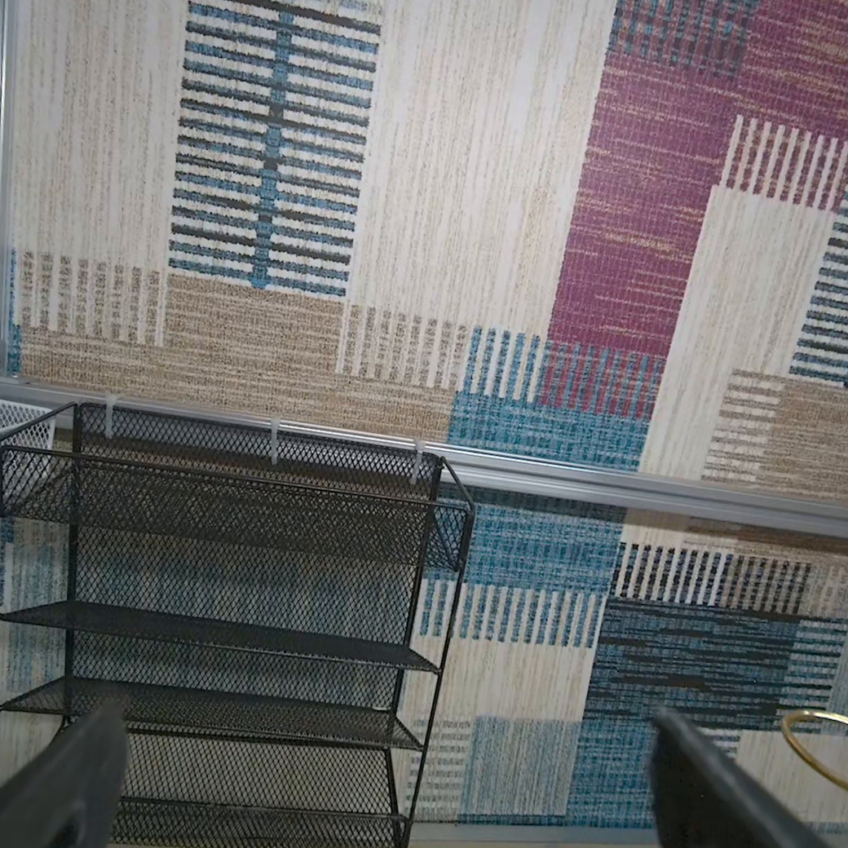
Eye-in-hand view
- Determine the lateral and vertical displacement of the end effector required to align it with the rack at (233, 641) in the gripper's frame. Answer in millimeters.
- Left by 137 mm, down by 279 mm
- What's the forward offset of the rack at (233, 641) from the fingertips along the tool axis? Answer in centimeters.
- 29.0 cm
